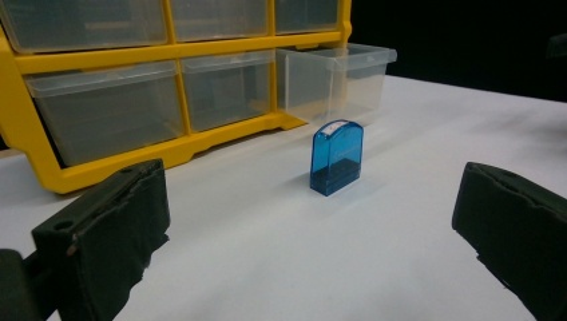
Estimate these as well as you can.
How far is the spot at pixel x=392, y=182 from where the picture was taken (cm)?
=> 27.9 cm
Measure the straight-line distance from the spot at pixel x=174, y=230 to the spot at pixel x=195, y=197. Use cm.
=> 4.5 cm
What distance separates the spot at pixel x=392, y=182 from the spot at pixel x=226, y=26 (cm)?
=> 23.8 cm
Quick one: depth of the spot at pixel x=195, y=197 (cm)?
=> 26.2 cm
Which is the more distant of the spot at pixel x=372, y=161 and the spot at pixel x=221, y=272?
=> the spot at pixel x=372, y=161
